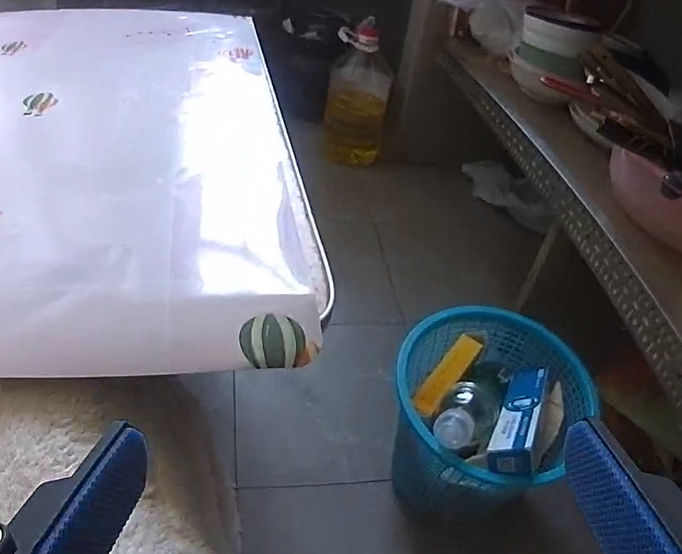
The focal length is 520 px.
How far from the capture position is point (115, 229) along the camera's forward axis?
27.3 centimetres

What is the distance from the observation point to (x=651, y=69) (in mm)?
954

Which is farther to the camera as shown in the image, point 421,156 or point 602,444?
point 421,156

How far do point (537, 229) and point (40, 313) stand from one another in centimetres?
113.0

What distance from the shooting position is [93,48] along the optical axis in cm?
50.5

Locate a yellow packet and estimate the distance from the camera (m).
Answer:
[448, 364], 0.603 m

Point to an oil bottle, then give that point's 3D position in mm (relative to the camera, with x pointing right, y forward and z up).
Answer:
(357, 102), at (39, 1208, 421)

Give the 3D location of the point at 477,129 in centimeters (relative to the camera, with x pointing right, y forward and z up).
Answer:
(34.8, 126.9, 38.0)

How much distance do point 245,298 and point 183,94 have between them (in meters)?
0.26

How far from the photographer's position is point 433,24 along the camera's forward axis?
1068mm

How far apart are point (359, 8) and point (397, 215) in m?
0.79

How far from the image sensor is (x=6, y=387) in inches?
8.43

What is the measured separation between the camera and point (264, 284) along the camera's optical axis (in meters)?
0.25

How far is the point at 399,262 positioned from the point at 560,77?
47.2 cm

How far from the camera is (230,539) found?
270 mm

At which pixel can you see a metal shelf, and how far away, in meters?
[624, 271], 0.530 meters

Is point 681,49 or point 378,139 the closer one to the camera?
point 681,49

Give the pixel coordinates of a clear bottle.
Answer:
(459, 415)

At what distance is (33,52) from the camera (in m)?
0.49

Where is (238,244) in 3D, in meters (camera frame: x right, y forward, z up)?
(-0.055, 0.274, 0.017)

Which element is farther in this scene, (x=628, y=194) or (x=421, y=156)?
(x=421, y=156)

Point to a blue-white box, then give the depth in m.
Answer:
[520,419], 0.516 m

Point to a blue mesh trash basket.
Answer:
(433, 474)
